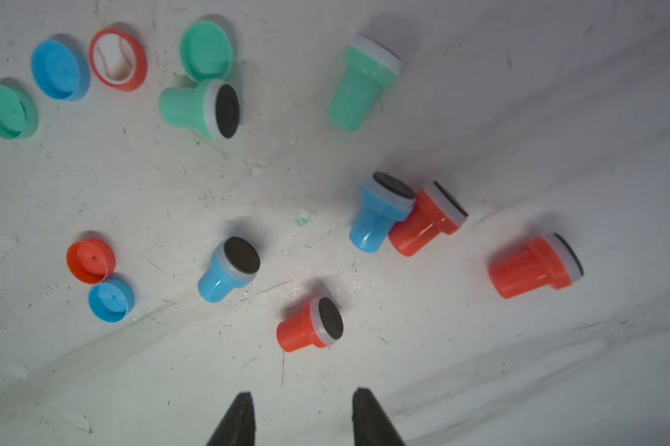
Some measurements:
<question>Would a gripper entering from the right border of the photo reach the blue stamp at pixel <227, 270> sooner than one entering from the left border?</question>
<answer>no</answer>
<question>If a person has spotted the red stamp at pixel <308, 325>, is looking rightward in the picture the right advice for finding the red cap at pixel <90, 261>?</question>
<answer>no</answer>
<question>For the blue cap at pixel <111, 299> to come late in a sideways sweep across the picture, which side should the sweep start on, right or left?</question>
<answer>right</answer>
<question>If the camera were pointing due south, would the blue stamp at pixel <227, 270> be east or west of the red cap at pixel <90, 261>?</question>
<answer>west</answer>
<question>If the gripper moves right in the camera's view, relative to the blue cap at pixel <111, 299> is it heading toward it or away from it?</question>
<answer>away from it</answer>
